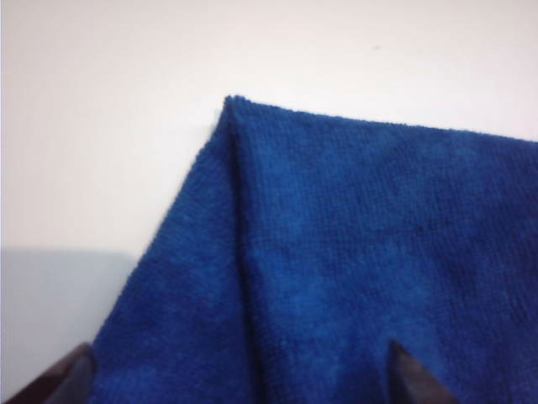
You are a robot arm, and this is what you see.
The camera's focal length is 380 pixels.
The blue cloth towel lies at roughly 119 millimetres from the camera.
